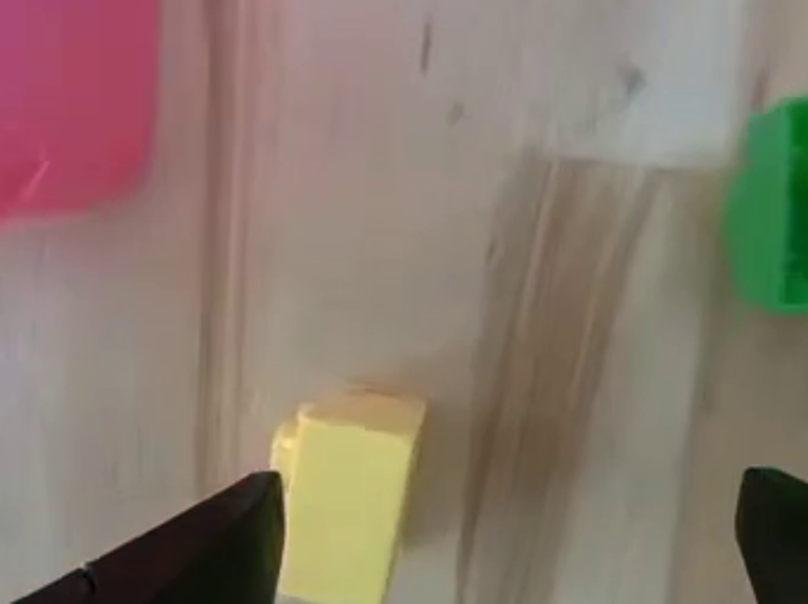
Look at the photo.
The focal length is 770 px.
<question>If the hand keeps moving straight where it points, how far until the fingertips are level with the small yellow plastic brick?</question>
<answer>1.9 centimetres</answer>
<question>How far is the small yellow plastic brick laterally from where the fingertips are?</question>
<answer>left: 2.8 centimetres</answer>
